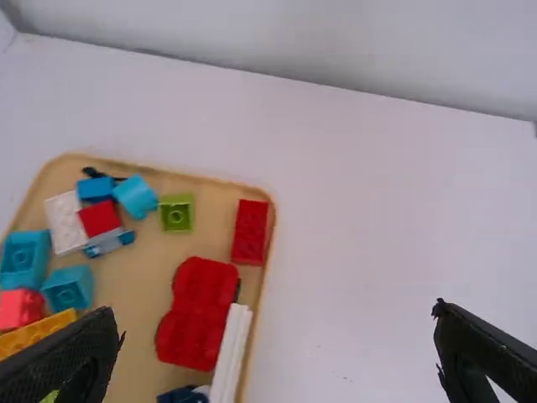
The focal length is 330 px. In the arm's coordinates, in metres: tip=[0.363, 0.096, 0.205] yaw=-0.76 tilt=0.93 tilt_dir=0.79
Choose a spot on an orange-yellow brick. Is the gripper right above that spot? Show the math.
Orange-yellow brick: pixel (19, 339)
Going straight down, the gripper lands at: (268, 356)
Gap right in the picture ≈ -0.214 m
Gap up in the picture ≈ 0.012 m
Picture right, in the arm's axes = (cos(yaw), sin(yaw)) = (cos(-0.76), sin(-0.76)) = (0.725, -0.689)
Picture up, in the arm's axes = (-sin(yaw), cos(yaw)) = (0.689, 0.725)
Move = gap right · picture right + gap up · picture up = -0.214 · (0.725, -0.689) + 0.012 · (0.689, 0.725) = (-0.147, 0.156) m
Target = tip + move = (0.363, 0.096) + (-0.147, 0.156) = (0.216, 0.252) m
Distance to move = √((-0.147)² + 0.156²) = 0.214 m
Lined up (within 0.02 m)? 0.214 ≥ 0.02, so no
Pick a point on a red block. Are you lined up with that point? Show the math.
Red block: pixel (252, 213)
Going straight down, the gripper lands at: (268, 356)
Gap right in the picture ≈ -0.017 m
Gap up in the picture ≈ 0.133 m
Picture right, in the arm's axes = (cos(yaw), sin(yaw)) = (cos(-0.76), sin(-0.76)) = (0.725, -0.689)
Picture up, in the arm's axes = (-sin(yaw), cos(yaw)) = (0.689, 0.725)
Move = gap right · picture right + gap up · picture up = -0.017 · (0.725, -0.689) + 0.133 · (0.689, 0.725) = (0.079, 0.108) m
Target = tip + move = (0.363, 0.096) + (0.079, 0.108) = (0.442, 0.204) m
Distance to move = √(0.079² + 0.108²) = 0.134 m
Lined up (within 0.02 m)? 0.134 ≥ 0.02, so no
